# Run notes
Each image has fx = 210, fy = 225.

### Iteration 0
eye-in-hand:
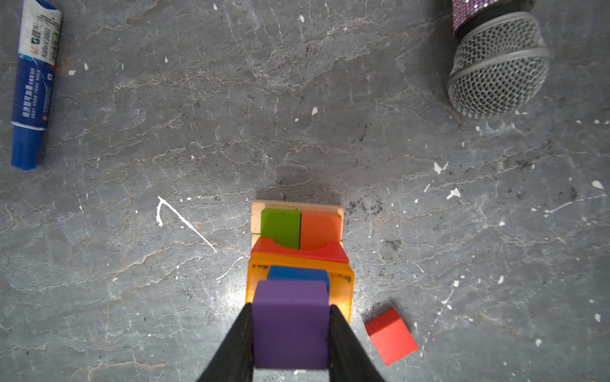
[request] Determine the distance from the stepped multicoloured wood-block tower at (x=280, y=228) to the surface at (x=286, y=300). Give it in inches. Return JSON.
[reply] {"answer_in": 2.9}
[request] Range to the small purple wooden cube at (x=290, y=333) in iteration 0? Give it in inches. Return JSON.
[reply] {"answer_in": 3.3}

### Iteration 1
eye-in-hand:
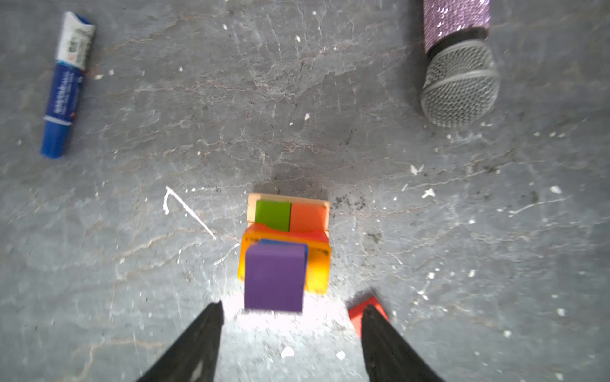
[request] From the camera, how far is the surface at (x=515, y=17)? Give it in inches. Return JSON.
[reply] {"answer_in": 7.5}

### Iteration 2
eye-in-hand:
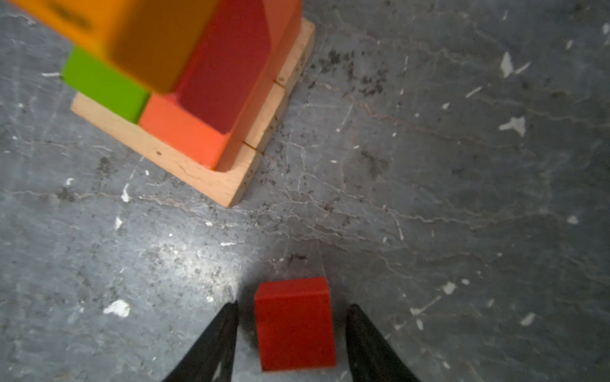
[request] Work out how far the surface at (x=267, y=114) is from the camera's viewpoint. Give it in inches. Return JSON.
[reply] {"answer_in": 3.3}
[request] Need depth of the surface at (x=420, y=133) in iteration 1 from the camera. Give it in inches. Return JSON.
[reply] {"answer_in": 7.8}

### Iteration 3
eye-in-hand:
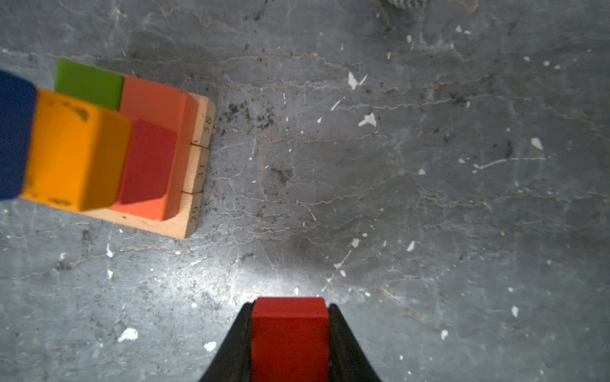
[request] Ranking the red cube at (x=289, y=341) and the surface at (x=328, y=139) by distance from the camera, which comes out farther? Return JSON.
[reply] {"answer": "surface at (x=328, y=139)"}
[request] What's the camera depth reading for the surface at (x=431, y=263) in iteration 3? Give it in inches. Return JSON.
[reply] {"answer_in": 5.5}
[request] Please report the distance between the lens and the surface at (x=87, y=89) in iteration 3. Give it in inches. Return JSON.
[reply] {"answer_in": 3.9}
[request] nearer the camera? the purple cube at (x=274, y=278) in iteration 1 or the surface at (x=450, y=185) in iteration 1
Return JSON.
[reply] {"answer": "purple cube at (x=274, y=278) in iteration 1"}
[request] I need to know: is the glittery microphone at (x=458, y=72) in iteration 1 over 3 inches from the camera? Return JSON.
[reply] {"answer": true}
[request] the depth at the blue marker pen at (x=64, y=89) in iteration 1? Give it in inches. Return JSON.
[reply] {"answer_in": 8.0}
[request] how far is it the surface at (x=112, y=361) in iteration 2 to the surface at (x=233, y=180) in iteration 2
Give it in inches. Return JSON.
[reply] {"answer_in": 4.2}
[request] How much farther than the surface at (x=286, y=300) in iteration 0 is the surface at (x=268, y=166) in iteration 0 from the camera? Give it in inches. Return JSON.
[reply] {"answer_in": 3.9}
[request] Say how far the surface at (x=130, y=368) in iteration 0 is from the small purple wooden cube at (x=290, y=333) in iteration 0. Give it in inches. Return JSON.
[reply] {"answer_in": 8.9}
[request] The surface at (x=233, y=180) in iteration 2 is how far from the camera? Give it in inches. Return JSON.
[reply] {"answer_in": 3.3}
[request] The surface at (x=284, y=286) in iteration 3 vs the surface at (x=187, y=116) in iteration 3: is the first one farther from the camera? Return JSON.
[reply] {"answer": true}
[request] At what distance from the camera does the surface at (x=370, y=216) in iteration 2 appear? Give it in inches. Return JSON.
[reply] {"answer_in": 3.8}
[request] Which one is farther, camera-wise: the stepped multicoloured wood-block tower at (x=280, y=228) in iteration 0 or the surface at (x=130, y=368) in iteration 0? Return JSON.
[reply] {"answer": "surface at (x=130, y=368) in iteration 0"}
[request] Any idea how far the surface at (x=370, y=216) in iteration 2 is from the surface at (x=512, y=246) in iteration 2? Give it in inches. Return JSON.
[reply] {"answer_in": 2.5}
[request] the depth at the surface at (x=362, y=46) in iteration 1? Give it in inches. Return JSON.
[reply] {"answer_in": 7.9}
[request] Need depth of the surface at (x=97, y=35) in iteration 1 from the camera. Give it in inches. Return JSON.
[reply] {"answer_in": 8.5}
